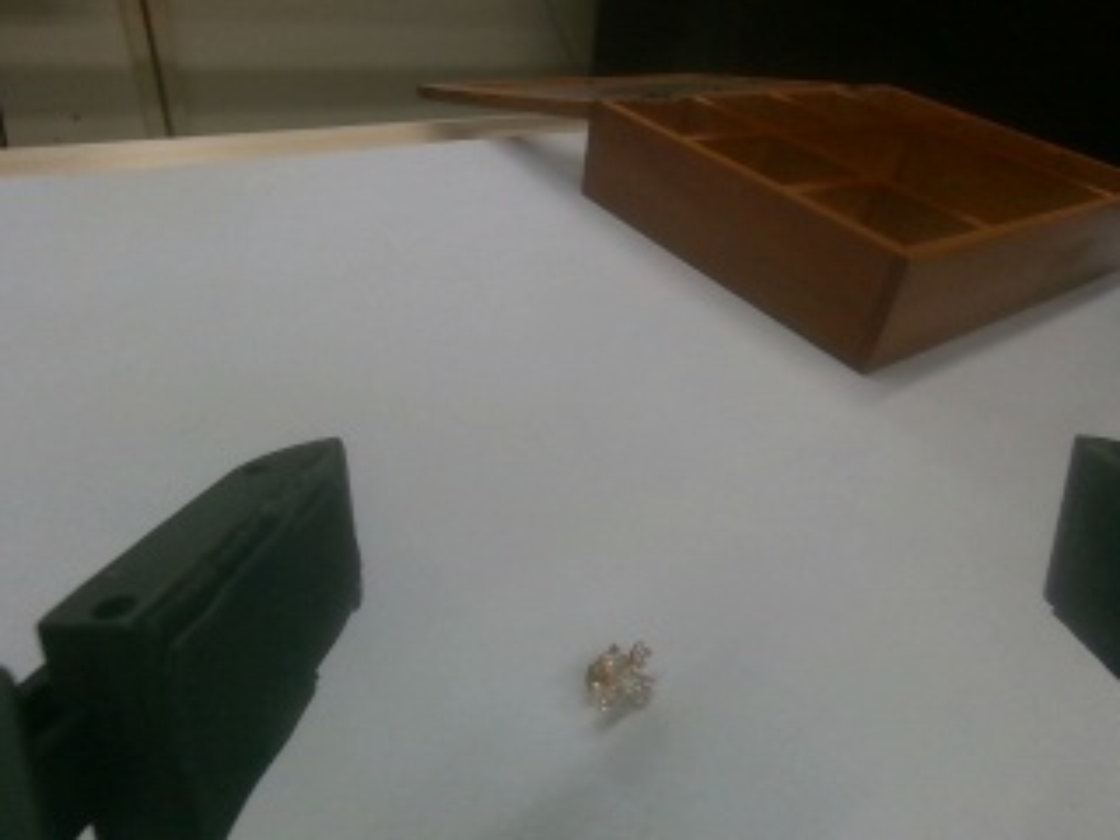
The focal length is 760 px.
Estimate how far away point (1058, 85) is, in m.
0.71
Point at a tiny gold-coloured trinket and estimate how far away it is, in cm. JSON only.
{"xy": [621, 677], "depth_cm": 17.0}
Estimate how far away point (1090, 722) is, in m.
0.18
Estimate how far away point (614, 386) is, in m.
0.26
